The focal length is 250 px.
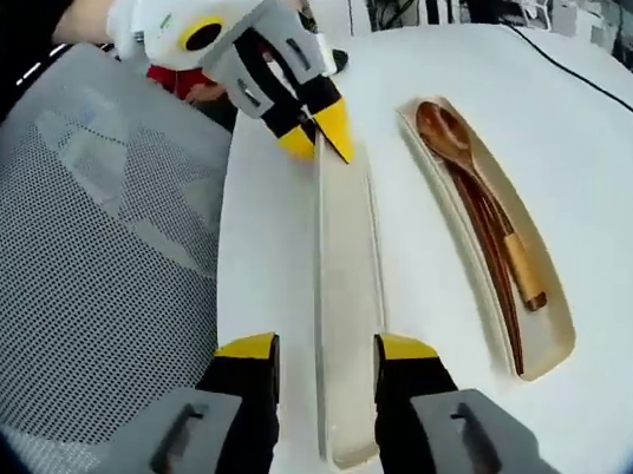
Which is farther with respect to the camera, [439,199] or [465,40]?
[465,40]

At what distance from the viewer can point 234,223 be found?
8.70 inches

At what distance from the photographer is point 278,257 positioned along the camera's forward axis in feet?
0.626

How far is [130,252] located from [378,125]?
255mm

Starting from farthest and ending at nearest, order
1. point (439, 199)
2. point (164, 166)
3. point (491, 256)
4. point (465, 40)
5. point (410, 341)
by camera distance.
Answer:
point (465, 40)
point (164, 166)
point (439, 199)
point (491, 256)
point (410, 341)

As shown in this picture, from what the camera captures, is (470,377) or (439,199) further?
(439,199)

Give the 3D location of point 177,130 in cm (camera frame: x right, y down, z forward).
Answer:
(-15.9, -12.0, 23.4)

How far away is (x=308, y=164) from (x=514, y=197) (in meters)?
0.178

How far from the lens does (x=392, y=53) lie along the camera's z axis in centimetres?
29.5

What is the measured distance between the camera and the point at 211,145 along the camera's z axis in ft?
0.899

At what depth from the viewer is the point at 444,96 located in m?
0.221

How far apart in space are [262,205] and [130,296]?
141 millimetres

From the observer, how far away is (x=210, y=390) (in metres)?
0.066

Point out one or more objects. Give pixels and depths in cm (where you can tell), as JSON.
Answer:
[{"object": "lid", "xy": [350, 268], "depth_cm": 13.1}, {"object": "grey mesh chair", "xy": [84, 222]}, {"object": "wooden spoon", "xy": [451, 132], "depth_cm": 16.7}, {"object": "black cable", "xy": [587, 81]}]

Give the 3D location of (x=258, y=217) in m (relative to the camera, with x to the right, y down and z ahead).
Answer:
(-0.051, -0.017, 0.215)

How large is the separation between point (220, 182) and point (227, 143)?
0.212 ft

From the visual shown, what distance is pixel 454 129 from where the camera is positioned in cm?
16.7

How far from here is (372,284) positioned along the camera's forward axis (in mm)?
142
